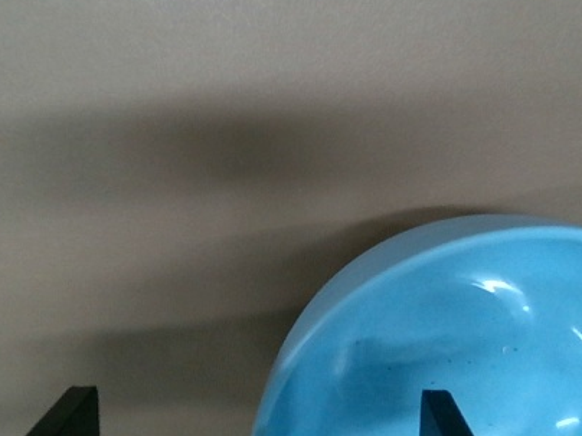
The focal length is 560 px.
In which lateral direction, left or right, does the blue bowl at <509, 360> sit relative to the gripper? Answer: Right.
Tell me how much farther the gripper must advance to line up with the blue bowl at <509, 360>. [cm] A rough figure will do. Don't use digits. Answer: Two centimetres.
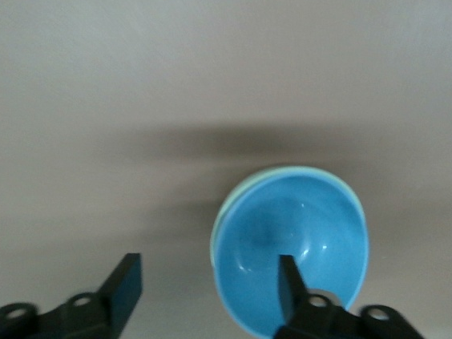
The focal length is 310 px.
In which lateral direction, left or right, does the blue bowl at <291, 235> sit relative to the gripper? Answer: Right.
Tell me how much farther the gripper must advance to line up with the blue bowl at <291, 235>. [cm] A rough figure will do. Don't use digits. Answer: Thirteen centimetres.
